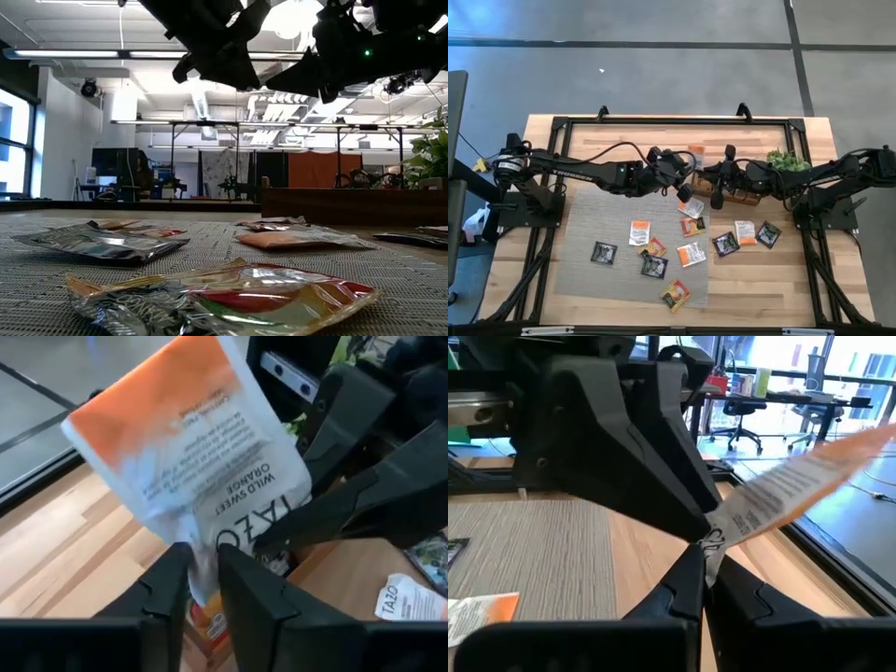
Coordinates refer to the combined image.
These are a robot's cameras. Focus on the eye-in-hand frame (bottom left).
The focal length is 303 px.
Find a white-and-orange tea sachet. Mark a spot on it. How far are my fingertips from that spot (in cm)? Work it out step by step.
Where the fingertips would meet: at (208, 559), depth: about 11.0 cm
White-and-orange tea sachet: at (192, 467), depth: about 10.3 cm
Ahead = object depth - fingertip depth = 10.3 - 11.0 = -0.7 cm
Right of the fingertips: about -0.6 cm
Down from the fingertips: about -3.3 cm
Straight-line distance = sqrt(ahead^2 + right^2 + down^2) = sqrt((-0.7)^2 + (-0.6)^2 + (-3.3)^2) = 3.4 cm
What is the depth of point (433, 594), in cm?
31.7
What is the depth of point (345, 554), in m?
0.349
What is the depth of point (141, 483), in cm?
9.9
